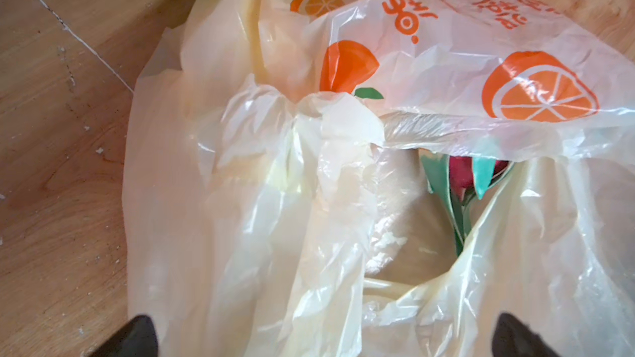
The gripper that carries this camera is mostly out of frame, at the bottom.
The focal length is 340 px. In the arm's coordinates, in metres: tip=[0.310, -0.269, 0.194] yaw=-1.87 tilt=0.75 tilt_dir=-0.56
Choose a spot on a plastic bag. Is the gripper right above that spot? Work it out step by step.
Plastic bag: pixel (315, 304)
Where the gripper would land: (293, 305)
Offset right in the image: about 0.010 m
Offset up in the image: about -0.001 m
Image right, in the arm's axes = (cos(yaw), sin(yaw)) = (cos(-1.87), sin(-1.87)) = (-0.295, -0.956)
Image up, in the arm's axes = (-sin(yaw), cos(yaw)) = (0.956, -0.295)
Move = offset right * image right + offset up * image up = 0.010 * (-0.295, -0.956) + (-0.001) * (0.956, -0.295) = (-0.004, -0.009) m
Goal = tip + move = (0.310, -0.269) + (-0.004, -0.009) = (0.306, -0.278) m
Length of the move = sqrt((-0.004)^2 + (-0.009)^2) = 0.010 m
Lined up (within 0.02 m)? 0.010 < 0.02, so yes
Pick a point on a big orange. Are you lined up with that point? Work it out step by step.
Big orange: pixel (533, 90)
Where the gripper would land: (293, 305)
Offset right in the image: about 0.126 m
Offset up in the image: about 0.093 m
Image right, in the arm's axes = (cos(yaw), sin(yaw)) = (cos(-1.87), sin(-1.87)) = (-0.295, -0.956)
Image up, in the arm's axes = (-sin(yaw), cos(yaw)) = (0.956, -0.295)
Move = offset right * image right + offset up * image up = 0.126 * (-0.295, -0.956) + 0.093 * (0.956, -0.295) = (0.052, -0.148) m
Goal = tip + move = (0.310, -0.269) + (0.052, -0.148) = (0.362, -0.417) m
Length of the move = sqrt(0.052^2 + (-0.148)^2) = 0.157 m
Lined up (within 0.02 m)? 0.157 >= 0.02, so no
